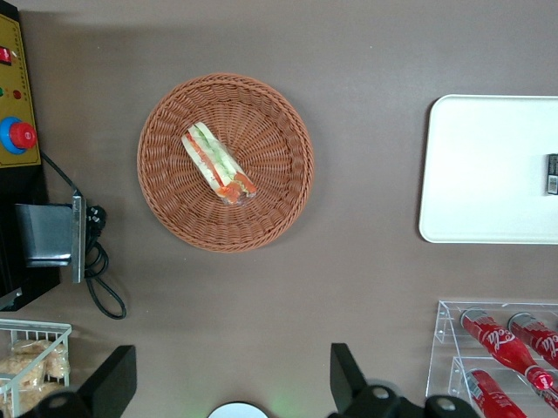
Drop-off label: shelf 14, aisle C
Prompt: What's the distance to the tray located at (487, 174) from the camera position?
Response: It's 0.611m away.

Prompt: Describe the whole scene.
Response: A wrapped sandwich lies in a round woven basket on a grey surface, with a shallow white tray to the right. Red bottles sit in a clear bin at the lower right, and a white wire basket at the lower left holds bagged items. Part of a machine with a red button and a black cable is on the left, and dark gripper parts show along the bottom edge.

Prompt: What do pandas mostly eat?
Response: Bamboo

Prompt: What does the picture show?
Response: A grey surface seen from above holds a wrapped sandwich in a round wicker basket, a white tray, and containers of red bottles and packaged items.

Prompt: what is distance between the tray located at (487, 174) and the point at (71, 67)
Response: They're about 0.760m apart.

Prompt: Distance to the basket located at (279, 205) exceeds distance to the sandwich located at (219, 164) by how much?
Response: Something like 0.098m.

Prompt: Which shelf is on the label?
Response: The label says shelf 14.

